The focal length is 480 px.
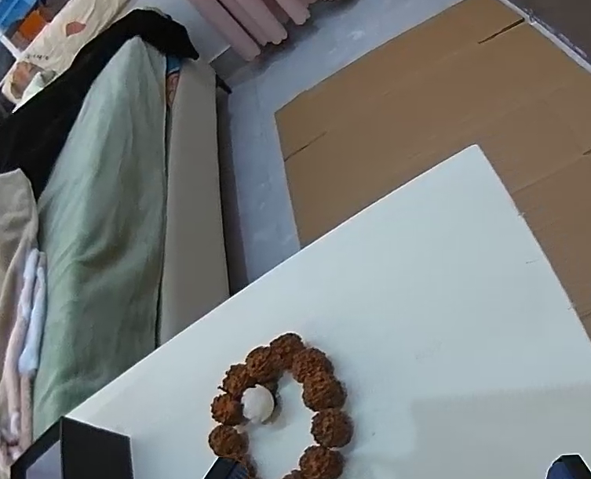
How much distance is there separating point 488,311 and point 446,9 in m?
1.207

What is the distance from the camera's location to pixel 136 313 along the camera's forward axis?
0.647 m

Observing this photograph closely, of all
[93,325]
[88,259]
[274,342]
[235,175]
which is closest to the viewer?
[274,342]

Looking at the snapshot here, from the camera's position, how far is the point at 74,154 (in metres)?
0.862

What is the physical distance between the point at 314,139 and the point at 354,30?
45.9 centimetres

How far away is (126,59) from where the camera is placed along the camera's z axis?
107.3 cm

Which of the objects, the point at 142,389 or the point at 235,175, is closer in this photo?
the point at 142,389

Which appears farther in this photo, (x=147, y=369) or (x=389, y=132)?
(x=389, y=132)

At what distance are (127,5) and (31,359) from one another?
1345 millimetres

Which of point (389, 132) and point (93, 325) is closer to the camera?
point (93, 325)

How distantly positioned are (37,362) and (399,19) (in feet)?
4.005

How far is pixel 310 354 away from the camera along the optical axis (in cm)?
23.2

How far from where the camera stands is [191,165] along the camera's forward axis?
3.423 feet

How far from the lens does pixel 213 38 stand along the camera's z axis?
1.542 meters

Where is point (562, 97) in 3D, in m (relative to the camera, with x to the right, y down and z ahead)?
(0.475, -0.289, 0.782)

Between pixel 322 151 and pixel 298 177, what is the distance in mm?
82

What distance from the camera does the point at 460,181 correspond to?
9.61 inches

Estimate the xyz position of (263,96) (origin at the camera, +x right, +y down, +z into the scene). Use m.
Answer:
(-0.112, -0.449, 1.469)

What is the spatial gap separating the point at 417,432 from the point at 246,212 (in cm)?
102.0

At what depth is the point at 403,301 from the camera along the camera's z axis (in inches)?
9.04

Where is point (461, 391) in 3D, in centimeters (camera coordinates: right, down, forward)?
(6.9, 6.3, 18.7)

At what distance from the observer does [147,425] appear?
0.314 metres

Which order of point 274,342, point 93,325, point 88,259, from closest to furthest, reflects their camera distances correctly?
1. point 274,342
2. point 93,325
3. point 88,259
